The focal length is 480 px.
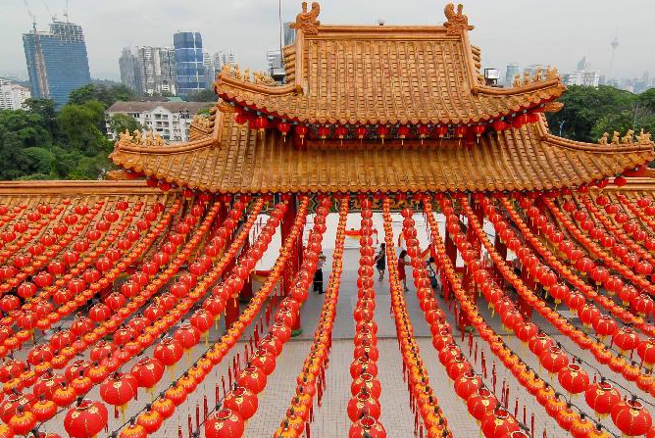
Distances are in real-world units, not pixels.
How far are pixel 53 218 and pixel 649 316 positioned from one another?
50.6 feet

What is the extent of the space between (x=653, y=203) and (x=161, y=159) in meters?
11.8

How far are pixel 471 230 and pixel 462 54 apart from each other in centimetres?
465

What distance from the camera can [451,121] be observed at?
33.7 feet

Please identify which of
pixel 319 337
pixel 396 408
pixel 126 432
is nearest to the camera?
pixel 126 432

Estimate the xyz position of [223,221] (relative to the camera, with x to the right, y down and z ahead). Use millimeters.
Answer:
(-2495, 65, 11712)

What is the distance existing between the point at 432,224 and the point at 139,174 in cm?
642

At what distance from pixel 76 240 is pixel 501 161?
390 inches

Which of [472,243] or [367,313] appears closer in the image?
[367,313]

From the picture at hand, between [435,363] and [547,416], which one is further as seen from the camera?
[435,363]

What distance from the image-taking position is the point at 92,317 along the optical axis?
8.90 m

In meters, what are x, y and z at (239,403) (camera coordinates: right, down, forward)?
(-1.12, 2.38, 6.29)

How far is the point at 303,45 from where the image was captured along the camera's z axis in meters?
12.3

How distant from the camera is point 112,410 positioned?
1005cm

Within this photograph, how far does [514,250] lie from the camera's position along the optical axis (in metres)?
9.70

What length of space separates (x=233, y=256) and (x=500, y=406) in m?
5.94

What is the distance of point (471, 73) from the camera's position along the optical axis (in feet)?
37.8

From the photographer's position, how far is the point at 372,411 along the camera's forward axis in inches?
242

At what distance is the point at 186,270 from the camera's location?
34.4 ft

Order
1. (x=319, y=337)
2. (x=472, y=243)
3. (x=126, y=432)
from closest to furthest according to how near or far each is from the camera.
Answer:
1. (x=126, y=432)
2. (x=319, y=337)
3. (x=472, y=243)

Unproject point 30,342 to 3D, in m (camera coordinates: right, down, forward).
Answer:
(-6.99, 2.92, 11.81)

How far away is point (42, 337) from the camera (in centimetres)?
1188

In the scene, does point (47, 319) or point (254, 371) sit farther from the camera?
point (47, 319)
